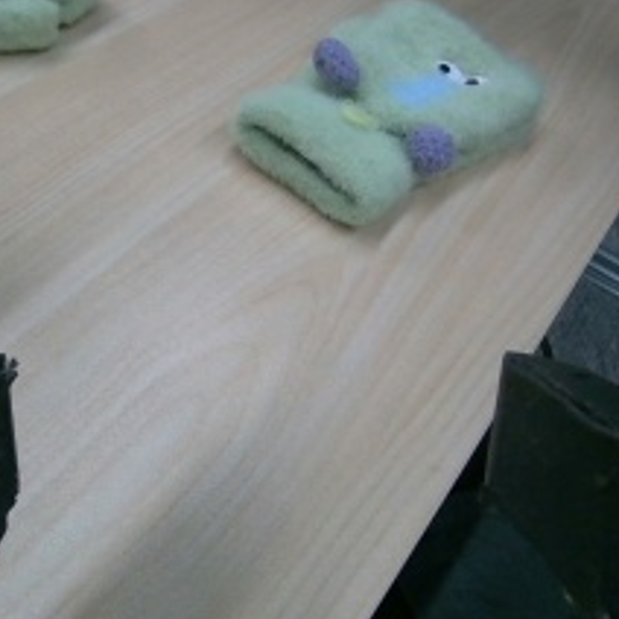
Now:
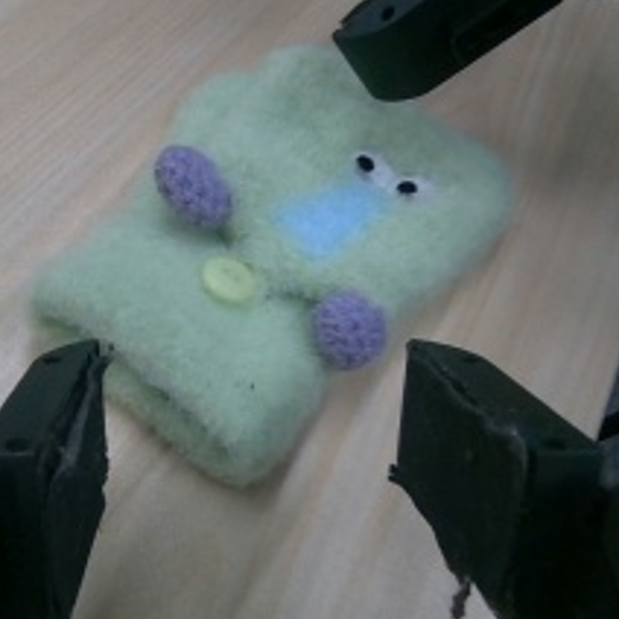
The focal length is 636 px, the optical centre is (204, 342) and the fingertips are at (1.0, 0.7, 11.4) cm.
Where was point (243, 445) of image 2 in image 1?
[365, 192]
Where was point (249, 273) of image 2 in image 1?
[368, 115]
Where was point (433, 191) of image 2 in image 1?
[489, 83]
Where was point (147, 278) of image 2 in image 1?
[309, 105]
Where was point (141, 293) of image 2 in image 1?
[306, 110]
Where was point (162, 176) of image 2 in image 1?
[319, 53]
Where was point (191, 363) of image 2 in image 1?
[334, 146]
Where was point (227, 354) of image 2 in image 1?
[356, 146]
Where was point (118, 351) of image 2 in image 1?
[290, 136]
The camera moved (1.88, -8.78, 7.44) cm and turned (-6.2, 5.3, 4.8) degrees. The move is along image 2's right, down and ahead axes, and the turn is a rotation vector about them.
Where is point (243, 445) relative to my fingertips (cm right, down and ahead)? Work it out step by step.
Match in image 1: (365, 192)
Lens distortion: small
Without the rotation = (365, 192) rotated by (6.2, -5.3, -4.8) degrees = (292, 110)
Shift in y = 110 − 445 = -335 px
Pixels from centre = 110 − 342 = -232 px
Depth = (focal length × move down − pixels from centre × move ahead) ÷ shift = (636 × (-8.78) − (-232) × 7.44) ÷ (-335) = (-5584.08 − (-1726.08)) ÷ (-335) = -3858 ÷ (-335) = 11.5 cm
Right of the camera = (x − centre x) × depth ÷ focal length = (243 − 204) × 11.5 ÷ 636 = 0.7 cm
Down from the camera = (y − centre y) × depth ÷ focal length = (445 − 342) × 11.5 ÷ 636 = 1.9 cm
Offset = (right, down, depth) − fingertips = (0.7, 1.9, 11.5) − (1.0, 0.7, 11.4) = (-0.3, 1.2, 0.1) cm
Between the fingers? maybe
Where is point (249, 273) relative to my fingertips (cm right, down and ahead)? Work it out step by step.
Match in image 1: (368, 115)
Lens distortion: small
Without the rotation = (368, 115) rotated by (6.2, -5.3, -4.8) degrees = (290, 28)
Shift in y = 28 − 273 = -245 px
Pixels from centre = 28 − 342 = -314 px
Depth = (focal length × move down − pixels from centre × move ahead) ÷ shift = (636 × (-8.78) − (-314) × 7.44) ÷ (-245) = (-5584.08 − (-2336.16)) ÷ (-245) = -3247.92 ÷ (-245) = 13.3 cm
Right of the camera = (x − centre x) × depth ÷ focal length = (249 − 204) × 13.3 ÷ 636 = 0.9 cm
Down from the camera = (y − centre y) × depth ÷ focal length = (273 − 342) × 13.3 ÷ 636 = -1.4 cm
Offset = (right, down, depth) − fingertips = (0.9, -1.4, 13.3) − (1.0, 0.7, 11.4) = (-0.1, -2.1, 1.9) cm
Between the fingers? no
